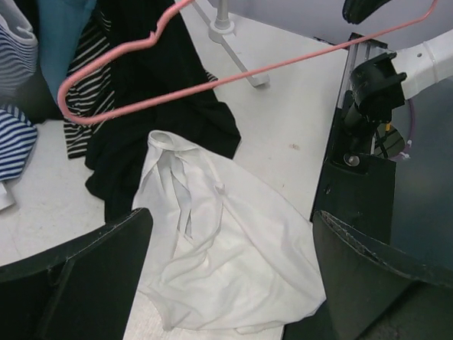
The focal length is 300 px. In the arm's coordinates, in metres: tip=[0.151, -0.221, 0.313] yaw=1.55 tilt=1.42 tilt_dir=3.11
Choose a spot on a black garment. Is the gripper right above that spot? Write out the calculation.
Black garment: pixel (168, 67)
Where the gripper would land: (211, 305)
Error right in the picture: about -0.087 m
Error up in the picture: about 0.303 m
Picture right, in the arm's axes = (cos(yaw), sin(yaw)) = (cos(1.55), sin(1.55)) = (0.021, 1.000)
Picture up, in the arm's axes = (-sin(yaw), cos(yaw)) = (-1.000, 0.021)
Move = error right * picture right + error up * picture up = -0.087 * (0.021, 1.000) + 0.303 * (-1.000, 0.021) = (-0.305, -0.081) m
Goal = tip + move = (0.151, -0.221) + (-0.305, -0.081) = (-0.154, -0.302) m
Length of the move = sqrt((-0.305)^2 + (-0.081)^2) = 0.316 m
Lined up (within 0.02 m)? 0.316 >= 0.02, so no
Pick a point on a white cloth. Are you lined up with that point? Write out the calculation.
White cloth: pixel (231, 263)
Where the gripper would land: (211, 305)
Error right in the picture: about 0.025 m
Error up in the picture: about 0.057 m
Picture right, in the arm's axes = (cos(yaw), sin(yaw)) = (cos(1.55), sin(1.55)) = (0.021, 1.000)
Picture up, in the arm's axes = (-sin(yaw), cos(yaw)) = (-1.000, 0.021)
Move = error right * picture right + error up * picture up = 0.025 * (0.021, 1.000) + 0.057 * (-1.000, 0.021) = (-0.056, 0.026) m
Goal = tip + move = (0.151, -0.221) + (-0.056, 0.026) = (0.095, -0.195) m
Length of the move = sqrt((-0.056)^2 + 0.026^2) = 0.062 m
Lined up (within 0.02 m)? 0.062 >= 0.02, so no
